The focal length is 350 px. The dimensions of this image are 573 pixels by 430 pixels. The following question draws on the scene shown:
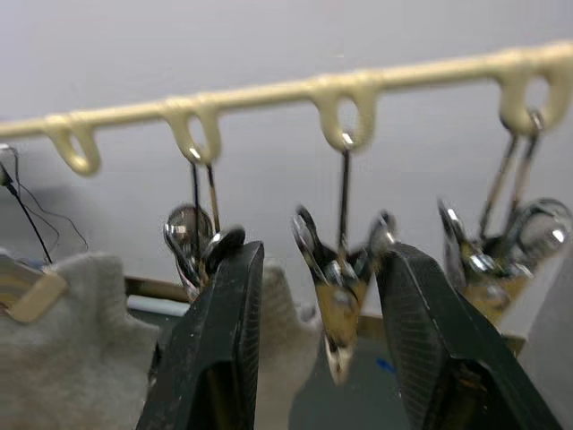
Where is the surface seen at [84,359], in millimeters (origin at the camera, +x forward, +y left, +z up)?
(121, 71, -52)

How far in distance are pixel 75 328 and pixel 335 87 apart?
115mm

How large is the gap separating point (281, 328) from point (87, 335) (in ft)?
0.224

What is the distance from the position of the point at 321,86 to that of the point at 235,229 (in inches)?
2.04

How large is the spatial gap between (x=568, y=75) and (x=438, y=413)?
3.68 inches

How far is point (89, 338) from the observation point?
120 millimetres

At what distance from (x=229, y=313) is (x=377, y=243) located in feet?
0.163

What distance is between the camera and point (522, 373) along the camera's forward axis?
60mm

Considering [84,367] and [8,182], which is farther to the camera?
[8,182]

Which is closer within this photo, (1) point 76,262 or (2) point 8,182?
(1) point 76,262

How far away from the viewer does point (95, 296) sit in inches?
4.73

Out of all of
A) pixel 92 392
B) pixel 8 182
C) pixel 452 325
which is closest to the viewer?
pixel 452 325

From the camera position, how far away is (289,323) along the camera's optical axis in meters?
0.110

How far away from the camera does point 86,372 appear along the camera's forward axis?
0.404ft

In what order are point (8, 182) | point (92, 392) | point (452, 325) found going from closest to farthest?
point (452, 325) < point (92, 392) < point (8, 182)

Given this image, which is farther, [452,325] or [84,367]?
[84,367]

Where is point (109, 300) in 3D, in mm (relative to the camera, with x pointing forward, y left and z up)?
(126, 64, -32)

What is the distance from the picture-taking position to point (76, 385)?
12.1 centimetres

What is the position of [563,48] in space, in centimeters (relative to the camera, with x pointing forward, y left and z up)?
(9.2, -7.4, 4.4)

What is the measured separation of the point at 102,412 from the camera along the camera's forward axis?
0.124 m

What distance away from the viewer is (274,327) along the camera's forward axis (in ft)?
0.358

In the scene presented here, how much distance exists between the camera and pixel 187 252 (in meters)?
0.104
